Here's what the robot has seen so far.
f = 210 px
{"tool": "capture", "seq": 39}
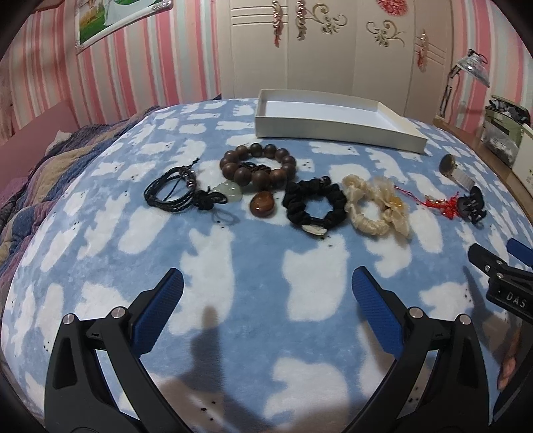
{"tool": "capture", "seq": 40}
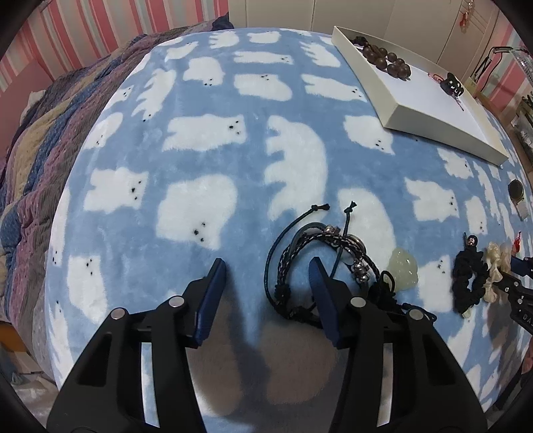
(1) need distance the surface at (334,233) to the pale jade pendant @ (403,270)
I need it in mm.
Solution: 63 millimeters
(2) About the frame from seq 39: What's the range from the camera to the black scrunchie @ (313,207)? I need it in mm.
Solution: 201 millimeters
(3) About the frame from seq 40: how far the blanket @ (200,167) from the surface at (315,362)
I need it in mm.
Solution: 159 millimeters
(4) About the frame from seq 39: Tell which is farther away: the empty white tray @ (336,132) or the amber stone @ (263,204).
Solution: the empty white tray
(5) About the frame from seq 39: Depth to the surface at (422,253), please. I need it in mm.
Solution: 156 millimeters
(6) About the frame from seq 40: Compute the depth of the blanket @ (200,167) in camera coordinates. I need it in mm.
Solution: 148 millimeters
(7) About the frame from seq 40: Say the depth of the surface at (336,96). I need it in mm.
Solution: 188 millimeters
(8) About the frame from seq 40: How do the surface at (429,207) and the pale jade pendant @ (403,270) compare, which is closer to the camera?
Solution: the pale jade pendant @ (403,270)
